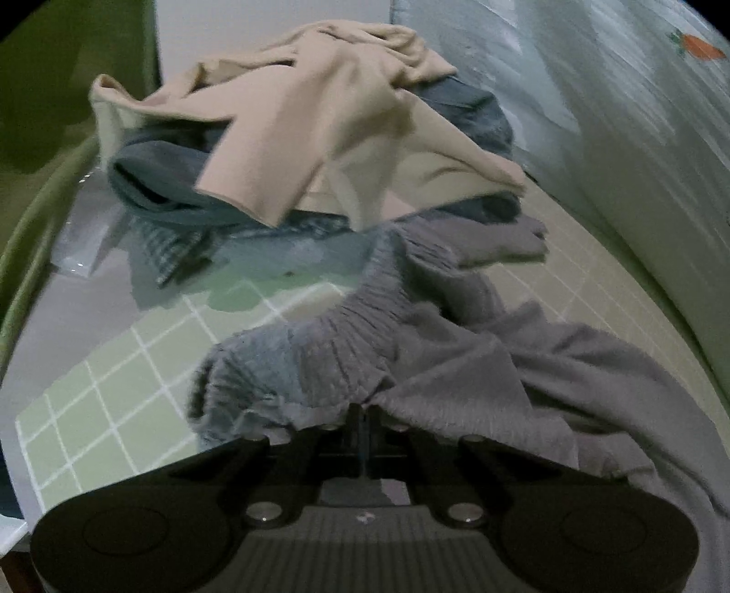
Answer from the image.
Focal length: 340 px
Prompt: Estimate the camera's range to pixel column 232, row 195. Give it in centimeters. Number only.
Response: 16.1

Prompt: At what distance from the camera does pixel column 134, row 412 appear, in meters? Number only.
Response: 0.173

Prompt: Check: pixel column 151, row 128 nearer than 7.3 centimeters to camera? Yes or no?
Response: No

